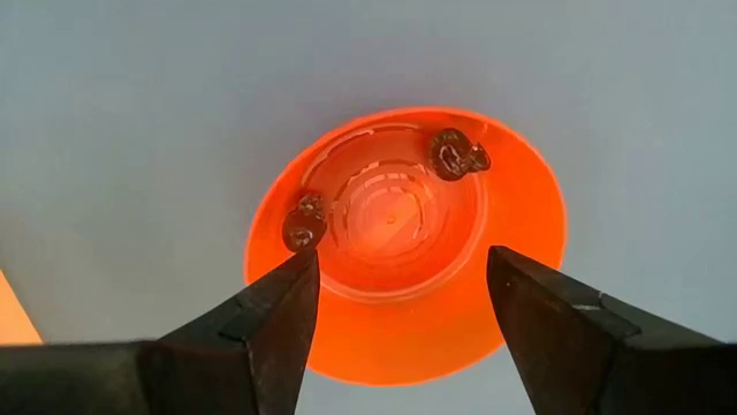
How far are the pincers' tips from the ribbed red bowl at pixel <471, 284>? A rough figure will do.
approximately 84 millimetres
